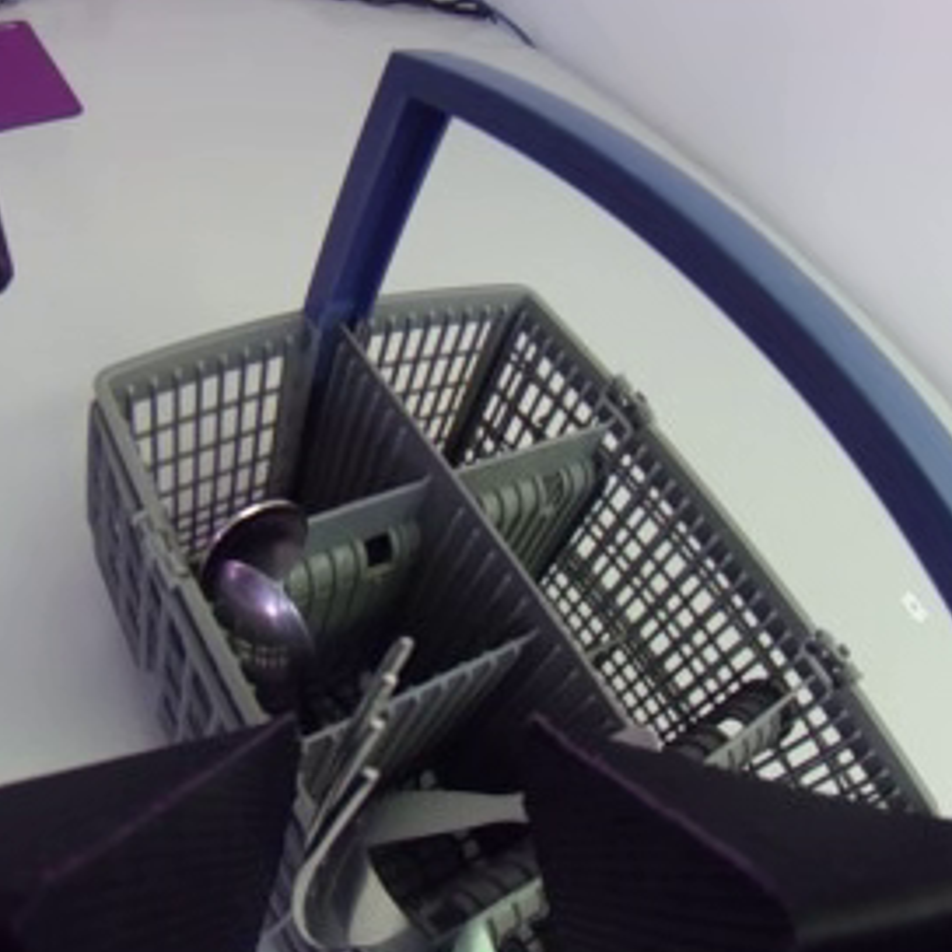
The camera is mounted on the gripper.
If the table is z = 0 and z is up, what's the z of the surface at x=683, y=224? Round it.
About 22 cm.
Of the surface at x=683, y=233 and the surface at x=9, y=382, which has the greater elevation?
The surface at x=683, y=233.
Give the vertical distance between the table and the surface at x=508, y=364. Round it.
About 9 cm.
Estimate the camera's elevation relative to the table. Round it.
About 27 cm.
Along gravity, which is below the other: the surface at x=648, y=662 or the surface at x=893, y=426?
The surface at x=648, y=662.
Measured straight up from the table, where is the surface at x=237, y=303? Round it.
About 0 cm.
